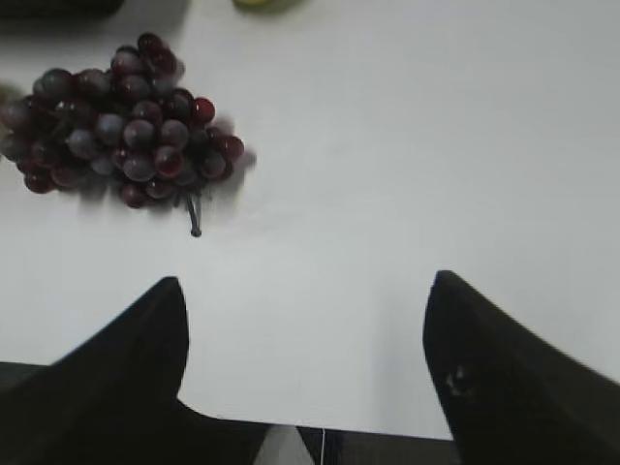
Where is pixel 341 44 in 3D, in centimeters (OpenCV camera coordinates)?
(2.1, -12.1, 33.8)

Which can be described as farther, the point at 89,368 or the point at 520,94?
the point at 520,94

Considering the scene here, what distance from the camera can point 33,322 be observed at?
324 millimetres

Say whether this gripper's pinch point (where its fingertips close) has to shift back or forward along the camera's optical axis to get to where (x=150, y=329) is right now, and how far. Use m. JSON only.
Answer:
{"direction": "back", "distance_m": 0.025}

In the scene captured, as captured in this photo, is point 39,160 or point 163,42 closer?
point 39,160

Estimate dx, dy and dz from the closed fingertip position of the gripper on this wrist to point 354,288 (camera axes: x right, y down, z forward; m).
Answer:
(0.028, 0.022, 0.188)

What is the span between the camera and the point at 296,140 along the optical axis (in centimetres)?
32.9

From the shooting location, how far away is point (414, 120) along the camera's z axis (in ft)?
1.063

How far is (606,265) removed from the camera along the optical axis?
0.299 meters

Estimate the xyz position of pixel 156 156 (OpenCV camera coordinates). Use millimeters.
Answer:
(-86, -32, 265)

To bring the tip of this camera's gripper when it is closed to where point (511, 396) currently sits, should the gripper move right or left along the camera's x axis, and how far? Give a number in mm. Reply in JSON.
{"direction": "right", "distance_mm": 33}

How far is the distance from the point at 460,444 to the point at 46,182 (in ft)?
0.918

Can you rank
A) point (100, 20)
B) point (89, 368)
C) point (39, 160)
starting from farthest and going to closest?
point (100, 20)
point (39, 160)
point (89, 368)

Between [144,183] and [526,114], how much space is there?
253 millimetres

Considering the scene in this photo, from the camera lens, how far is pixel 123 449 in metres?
0.084

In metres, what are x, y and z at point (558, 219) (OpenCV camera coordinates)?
(0.157, 0.003, 0.306)

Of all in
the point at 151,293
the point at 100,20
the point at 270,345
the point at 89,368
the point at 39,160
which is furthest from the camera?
the point at 100,20

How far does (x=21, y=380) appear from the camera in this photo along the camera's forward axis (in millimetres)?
319

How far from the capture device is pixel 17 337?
0.324m

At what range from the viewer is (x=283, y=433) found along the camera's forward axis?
302mm

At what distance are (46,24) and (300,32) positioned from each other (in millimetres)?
192

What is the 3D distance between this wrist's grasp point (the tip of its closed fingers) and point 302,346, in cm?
19.5

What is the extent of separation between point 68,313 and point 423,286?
238mm

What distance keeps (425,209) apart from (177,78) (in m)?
0.198

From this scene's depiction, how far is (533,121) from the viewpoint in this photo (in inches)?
12.48

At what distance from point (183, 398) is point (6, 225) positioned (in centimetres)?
17.4

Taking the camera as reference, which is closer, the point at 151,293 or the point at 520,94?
the point at 151,293
